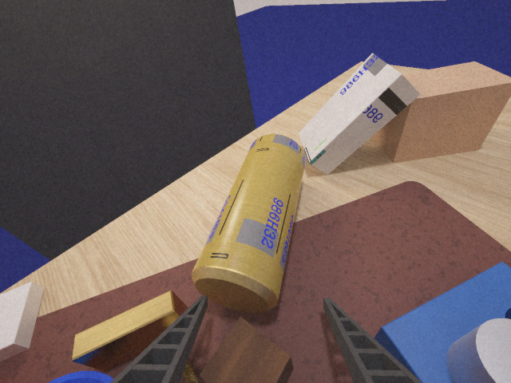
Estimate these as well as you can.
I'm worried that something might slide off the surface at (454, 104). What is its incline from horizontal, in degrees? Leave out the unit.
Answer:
90
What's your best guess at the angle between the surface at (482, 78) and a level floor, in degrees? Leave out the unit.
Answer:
0
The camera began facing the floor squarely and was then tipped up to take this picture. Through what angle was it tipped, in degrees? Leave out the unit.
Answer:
46
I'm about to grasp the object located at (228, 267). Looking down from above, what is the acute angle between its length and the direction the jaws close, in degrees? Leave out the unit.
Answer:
76
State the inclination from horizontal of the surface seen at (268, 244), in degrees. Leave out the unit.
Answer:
45
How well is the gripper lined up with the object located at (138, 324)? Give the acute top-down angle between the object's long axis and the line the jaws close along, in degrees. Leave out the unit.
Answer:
24
